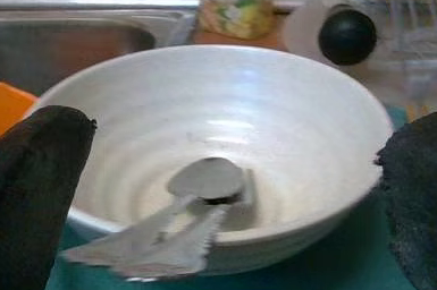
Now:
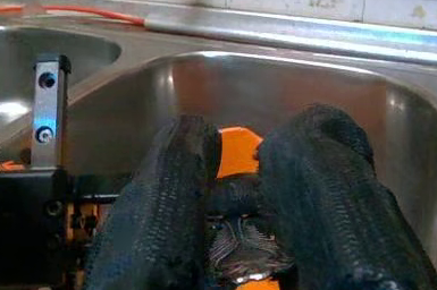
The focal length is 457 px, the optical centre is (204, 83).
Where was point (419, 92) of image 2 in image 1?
[145, 29]
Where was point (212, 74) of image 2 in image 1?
out of view
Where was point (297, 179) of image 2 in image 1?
on the gripper
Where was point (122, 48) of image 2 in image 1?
out of view
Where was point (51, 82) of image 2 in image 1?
out of view
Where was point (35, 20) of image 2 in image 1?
out of view
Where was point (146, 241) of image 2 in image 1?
on the gripper
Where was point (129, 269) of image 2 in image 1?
on the gripper
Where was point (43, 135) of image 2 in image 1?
out of view
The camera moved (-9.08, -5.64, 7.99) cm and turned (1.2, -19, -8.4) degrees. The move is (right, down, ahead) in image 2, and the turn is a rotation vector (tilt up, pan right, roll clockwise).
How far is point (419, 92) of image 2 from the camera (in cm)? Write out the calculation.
Match in image 1: (145, 29)
Lens distortion: small
With the camera's turn undone = (145, 29) rotated by (-1.2, 19, 8.4) degrees = (306, 41)
Shift in x = 306 - 419 = -113 px
Pixels from centre = 306 - 204 = 102 px
Depth = (focal length * move right - pixels from centre * move ahead) / shift = (457 * (-9.08) - 102 * 7.99) / (-113) = (-4149.56 - 814.98) / (-113) = -4964.54 / (-113) = 43.9 cm
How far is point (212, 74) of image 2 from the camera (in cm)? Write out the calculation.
Match in image 1: out of view, so can't triangulate
Depth ≈ 56.1 cm
